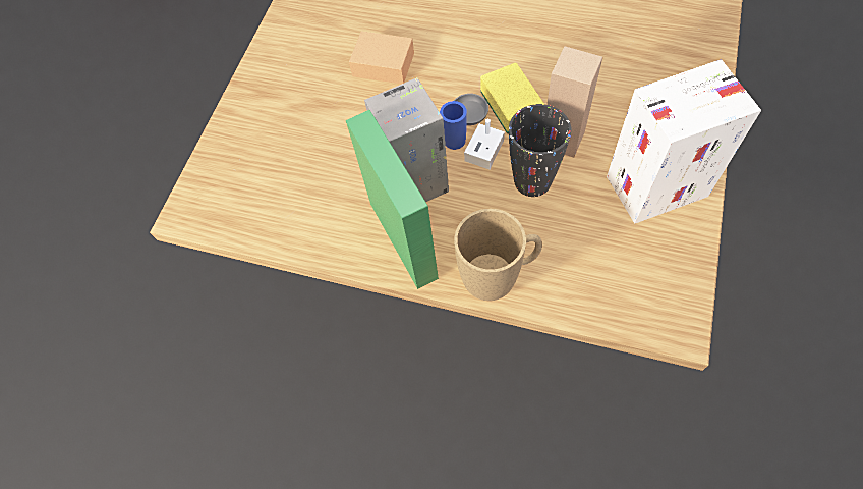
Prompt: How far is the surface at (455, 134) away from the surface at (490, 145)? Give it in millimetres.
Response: Approximately 57 millimetres.

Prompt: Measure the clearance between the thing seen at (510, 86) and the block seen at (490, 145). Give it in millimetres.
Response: Approximately 14 millimetres.

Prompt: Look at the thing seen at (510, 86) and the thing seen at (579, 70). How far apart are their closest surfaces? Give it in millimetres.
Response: Approximately 15 millimetres.

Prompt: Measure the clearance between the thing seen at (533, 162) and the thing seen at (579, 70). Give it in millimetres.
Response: Approximately 22 millimetres.

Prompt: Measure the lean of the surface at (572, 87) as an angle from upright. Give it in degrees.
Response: Approximately 0°.

